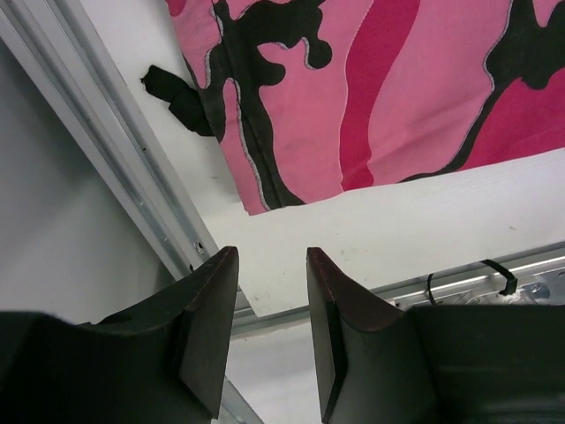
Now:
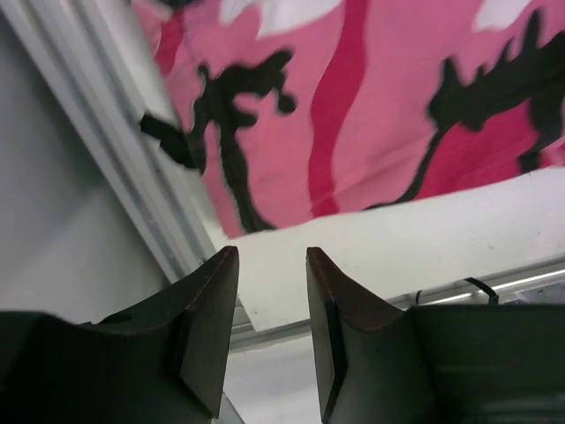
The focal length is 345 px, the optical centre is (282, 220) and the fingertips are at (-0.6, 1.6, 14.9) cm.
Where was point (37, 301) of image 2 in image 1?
[32, 300]
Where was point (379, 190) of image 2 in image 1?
[420, 158]
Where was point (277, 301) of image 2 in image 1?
[280, 287]
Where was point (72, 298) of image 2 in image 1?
[66, 296]
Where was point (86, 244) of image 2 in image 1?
[79, 237]
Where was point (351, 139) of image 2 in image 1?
[392, 98]
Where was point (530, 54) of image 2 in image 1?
out of view
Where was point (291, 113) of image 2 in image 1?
[325, 66]
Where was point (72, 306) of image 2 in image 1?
[68, 303]
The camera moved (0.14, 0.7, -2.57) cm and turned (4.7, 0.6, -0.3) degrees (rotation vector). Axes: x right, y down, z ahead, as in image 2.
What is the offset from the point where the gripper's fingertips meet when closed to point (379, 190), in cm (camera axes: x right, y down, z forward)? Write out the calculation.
Match in image 1: (420, 158)
Lens distortion: too large to triangulate
Estimated depth ≈ 26.7 cm
Right of the camera = (x - centre x) × depth / focal length = (379 - 282) × 26.7 / 345 = 7.5 cm
Down from the camera = (y - centre y) × depth / focal length = (190 - 220) × 26.7 / 345 = -2.3 cm
From the fingertips = (right, down, depth) - fingertips = (7.5, -2.3, 26.7) - (-0.6, 1.6, 14.9) = (8.1, -3.9, 11.8) cm
Between the fingers? no
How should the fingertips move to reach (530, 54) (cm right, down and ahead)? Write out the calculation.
Match in image 1: out of view, so can't triangulate
Estimated depth ≈ 21.8 cm
Right of the camera ≈ 16.0 cm
Down from the camera ≈ -10.7 cm
From the fingertips = (right, down, depth) - fingertips = (16.0, -10.7, 21.8) - (-0.6, 1.6, 14.9) = (16.6, -12.3, 6.9) cm
Between the fingers? no
